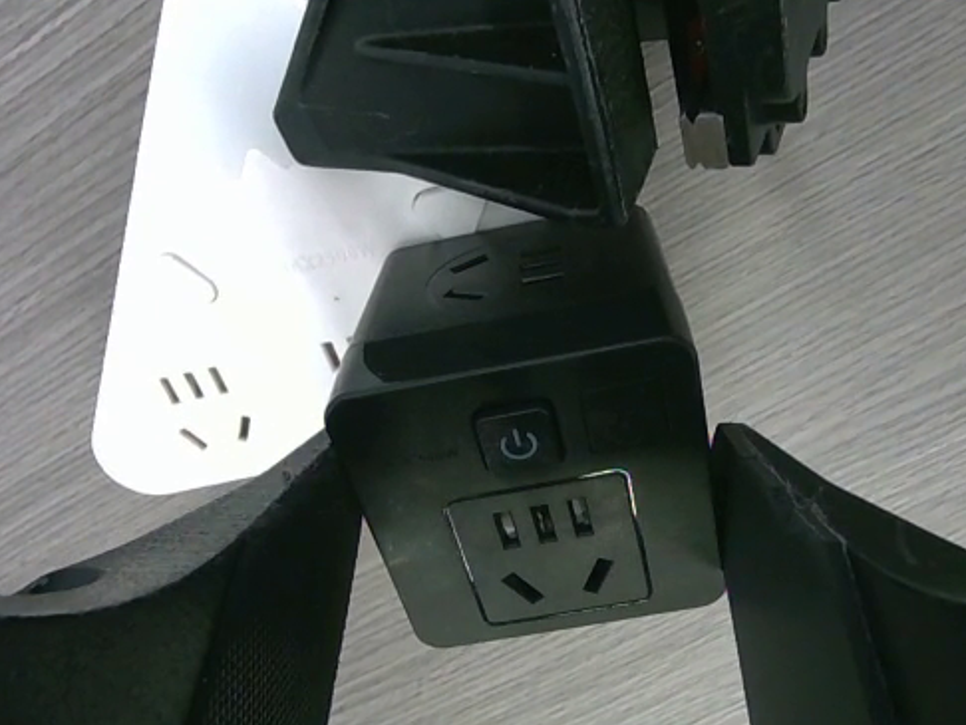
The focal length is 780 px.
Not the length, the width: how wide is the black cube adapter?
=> Something like 5.7 centimeters.
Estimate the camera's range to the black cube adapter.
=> Roughly 12.0 centimeters.
